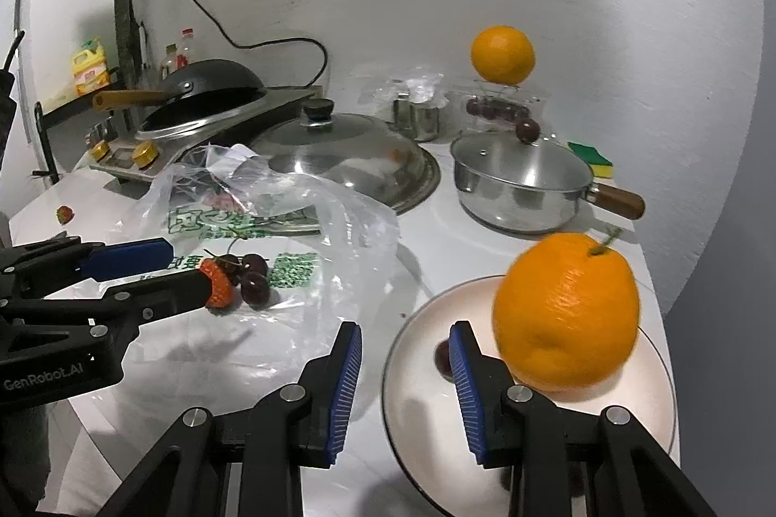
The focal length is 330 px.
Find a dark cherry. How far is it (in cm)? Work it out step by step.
Pixel: (437, 361)
Opposite edges: (439, 342), (445, 378)
Apparent size = √((445 - 439)² + (378 - 342)²) = 36 px
Physical size ≈ 2.3 cm
Distance = focal length × physical size / apparent size = 330 × 2.3 / 36 = 21.1 cm
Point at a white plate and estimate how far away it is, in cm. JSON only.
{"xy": [419, 403], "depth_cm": 18.1}
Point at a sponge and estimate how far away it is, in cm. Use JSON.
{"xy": [603, 168], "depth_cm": 47.4}
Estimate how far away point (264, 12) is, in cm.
61.5
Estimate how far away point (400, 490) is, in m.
0.146
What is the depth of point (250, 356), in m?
0.213
